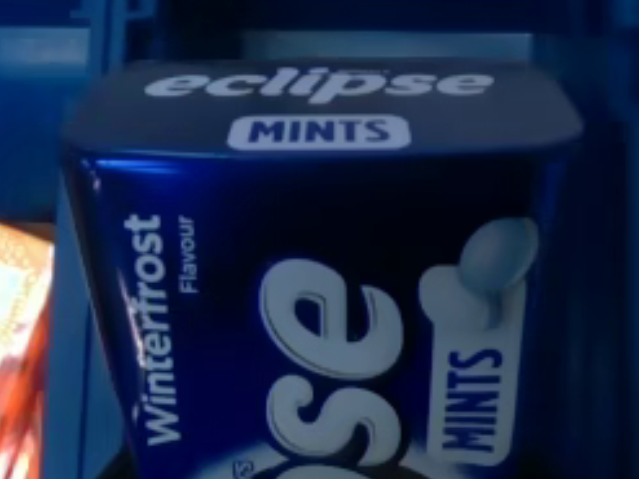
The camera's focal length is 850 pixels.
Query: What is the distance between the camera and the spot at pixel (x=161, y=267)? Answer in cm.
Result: 6.2cm.
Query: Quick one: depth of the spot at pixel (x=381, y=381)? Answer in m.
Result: 0.065m.
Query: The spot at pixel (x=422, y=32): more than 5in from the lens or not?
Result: Yes.
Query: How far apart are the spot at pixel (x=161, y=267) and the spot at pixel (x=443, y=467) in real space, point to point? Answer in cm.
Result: 2.7cm.
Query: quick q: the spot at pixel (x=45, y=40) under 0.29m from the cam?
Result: Yes.
